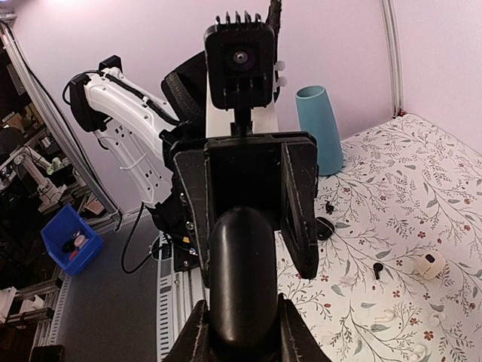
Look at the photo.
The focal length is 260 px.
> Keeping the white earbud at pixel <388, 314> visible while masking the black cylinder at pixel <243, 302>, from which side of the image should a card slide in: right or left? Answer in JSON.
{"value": "left"}
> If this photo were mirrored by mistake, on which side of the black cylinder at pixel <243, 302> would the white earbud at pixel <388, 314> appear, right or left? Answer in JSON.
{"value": "left"}
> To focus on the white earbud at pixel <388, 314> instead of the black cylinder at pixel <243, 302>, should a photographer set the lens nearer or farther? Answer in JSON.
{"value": "farther"}
